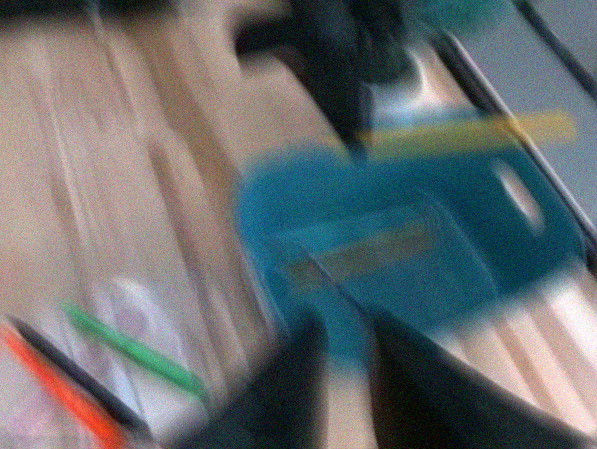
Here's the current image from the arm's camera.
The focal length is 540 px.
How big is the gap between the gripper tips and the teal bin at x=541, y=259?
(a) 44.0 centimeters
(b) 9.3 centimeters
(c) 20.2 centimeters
a

